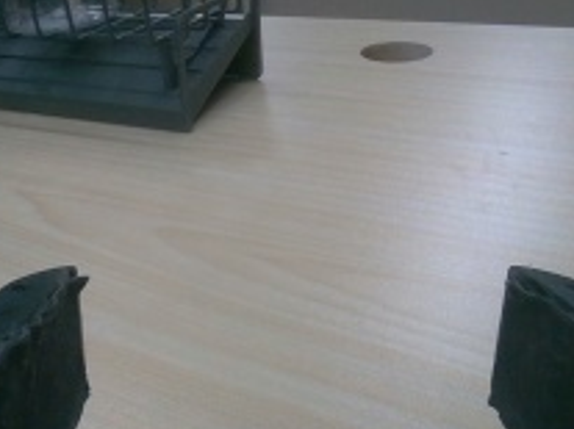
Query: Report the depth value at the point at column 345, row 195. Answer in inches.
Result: 10.9 inches
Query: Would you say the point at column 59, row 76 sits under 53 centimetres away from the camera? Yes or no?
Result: Yes
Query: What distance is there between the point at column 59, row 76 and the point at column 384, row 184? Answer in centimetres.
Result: 22.4 centimetres
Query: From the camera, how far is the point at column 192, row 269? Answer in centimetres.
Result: 23.1 centimetres
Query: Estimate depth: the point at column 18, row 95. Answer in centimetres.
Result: 37.6 centimetres
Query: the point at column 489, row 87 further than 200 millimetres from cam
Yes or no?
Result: Yes
